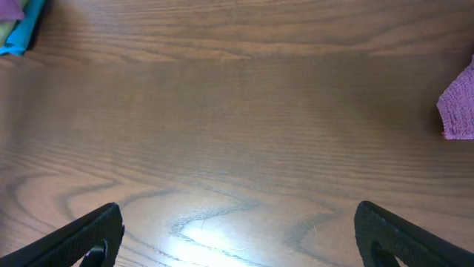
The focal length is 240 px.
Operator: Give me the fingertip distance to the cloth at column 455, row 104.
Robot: The cloth at column 455, row 104 lies roughly 261 mm from the fingertips.
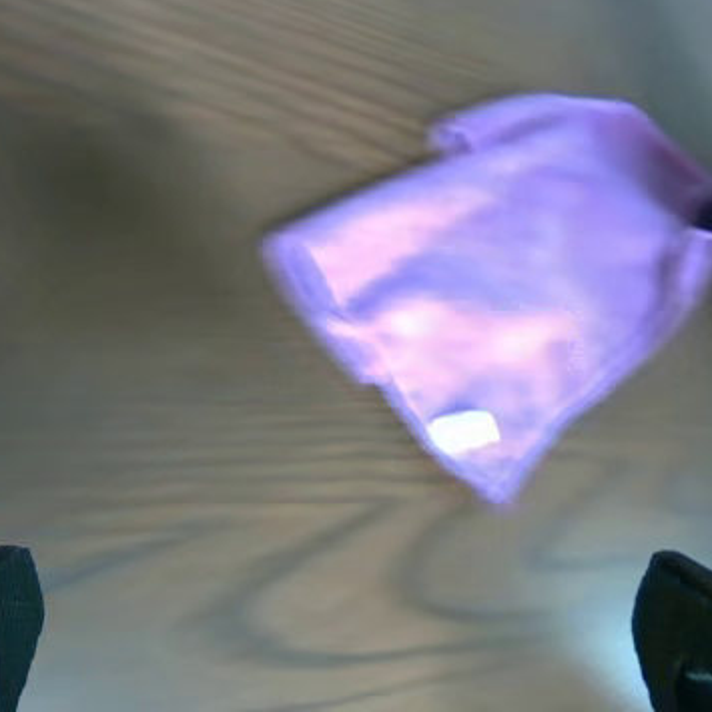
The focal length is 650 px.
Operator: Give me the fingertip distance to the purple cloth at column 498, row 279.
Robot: The purple cloth at column 498, row 279 lies roughly 316 mm from the fingertips.
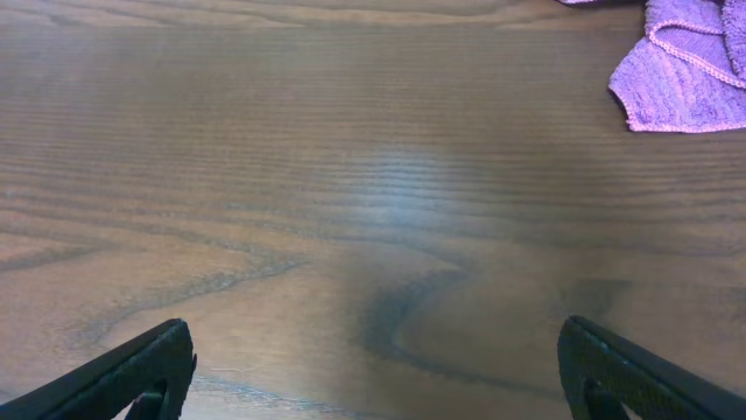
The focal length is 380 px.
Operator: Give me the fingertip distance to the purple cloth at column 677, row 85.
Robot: The purple cloth at column 677, row 85 lies roughly 249 mm from the fingertips.
